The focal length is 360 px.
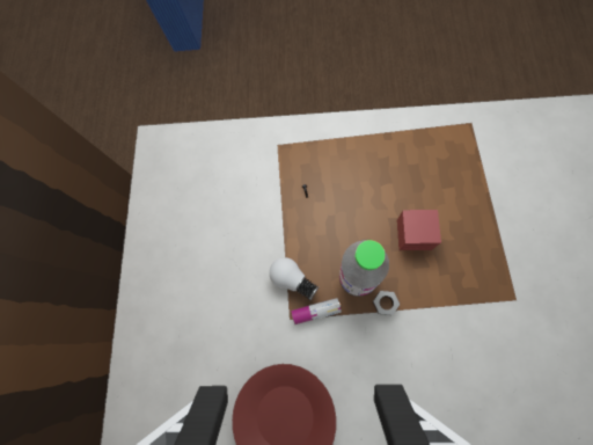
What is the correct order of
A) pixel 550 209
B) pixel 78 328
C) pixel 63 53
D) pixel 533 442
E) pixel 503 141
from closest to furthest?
pixel 533 442, pixel 550 209, pixel 503 141, pixel 78 328, pixel 63 53

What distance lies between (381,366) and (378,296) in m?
0.098

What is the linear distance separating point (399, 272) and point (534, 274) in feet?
0.635

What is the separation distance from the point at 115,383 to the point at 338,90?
5.098ft

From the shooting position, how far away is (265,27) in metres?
1.885

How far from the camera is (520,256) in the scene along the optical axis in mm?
538

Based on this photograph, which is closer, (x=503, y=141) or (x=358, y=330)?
(x=358, y=330)

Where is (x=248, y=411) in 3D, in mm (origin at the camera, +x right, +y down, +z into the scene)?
(-66, 261, 500)

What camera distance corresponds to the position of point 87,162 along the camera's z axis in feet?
2.370

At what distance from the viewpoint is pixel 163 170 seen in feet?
2.068

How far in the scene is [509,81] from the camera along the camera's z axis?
1674 millimetres

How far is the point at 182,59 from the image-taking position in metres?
1.871

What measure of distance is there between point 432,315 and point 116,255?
663mm

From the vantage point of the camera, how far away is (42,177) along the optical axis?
1.980ft

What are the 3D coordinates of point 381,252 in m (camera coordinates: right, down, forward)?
(0.090, 0.031, 0.383)

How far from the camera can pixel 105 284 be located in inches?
30.08

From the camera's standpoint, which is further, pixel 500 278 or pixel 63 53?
pixel 63 53
